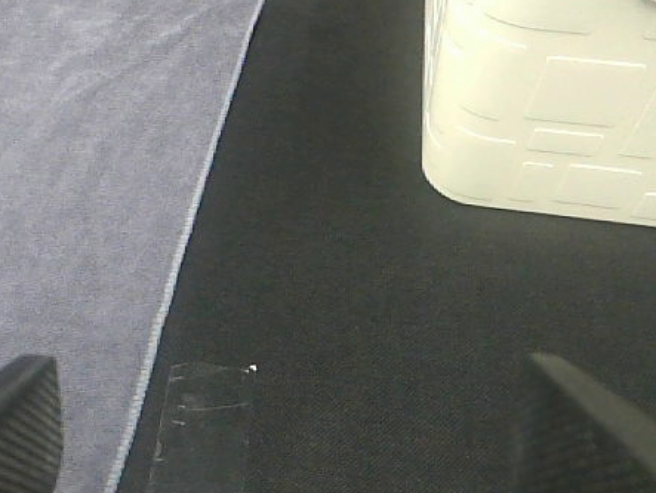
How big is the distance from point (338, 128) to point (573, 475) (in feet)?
1.39

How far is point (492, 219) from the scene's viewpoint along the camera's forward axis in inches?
18.49

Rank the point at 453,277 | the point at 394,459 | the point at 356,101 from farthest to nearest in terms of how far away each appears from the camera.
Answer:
the point at 356,101, the point at 453,277, the point at 394,459

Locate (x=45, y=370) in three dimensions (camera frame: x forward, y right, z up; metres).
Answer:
(0.105, -0.040, -0.018)

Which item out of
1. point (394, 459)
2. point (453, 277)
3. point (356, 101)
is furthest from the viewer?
point (356, 101)

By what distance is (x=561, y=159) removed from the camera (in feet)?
1.42

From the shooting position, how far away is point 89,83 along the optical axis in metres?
0.52

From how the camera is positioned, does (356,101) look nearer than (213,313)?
No

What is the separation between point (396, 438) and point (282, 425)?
0.06 metres

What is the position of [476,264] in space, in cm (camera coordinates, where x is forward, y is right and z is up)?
(44.7, 8.8, -1.0)

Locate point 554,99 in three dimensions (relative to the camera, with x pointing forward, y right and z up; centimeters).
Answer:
(39.9, 12.0, 7.8)

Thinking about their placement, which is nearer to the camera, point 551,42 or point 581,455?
point 581,455

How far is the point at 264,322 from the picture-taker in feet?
1.35

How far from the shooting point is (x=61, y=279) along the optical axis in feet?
1.37

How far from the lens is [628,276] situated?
0.45 meters

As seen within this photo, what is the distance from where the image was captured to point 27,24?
554 mm

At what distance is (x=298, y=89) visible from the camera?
1.743ft

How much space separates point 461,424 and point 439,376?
27 millimetres

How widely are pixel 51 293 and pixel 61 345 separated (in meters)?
0.04

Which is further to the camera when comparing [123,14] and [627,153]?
[123,14]

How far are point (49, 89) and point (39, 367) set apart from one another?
456mm

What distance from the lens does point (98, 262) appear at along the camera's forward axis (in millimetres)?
425

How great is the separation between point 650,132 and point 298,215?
203 millimetres
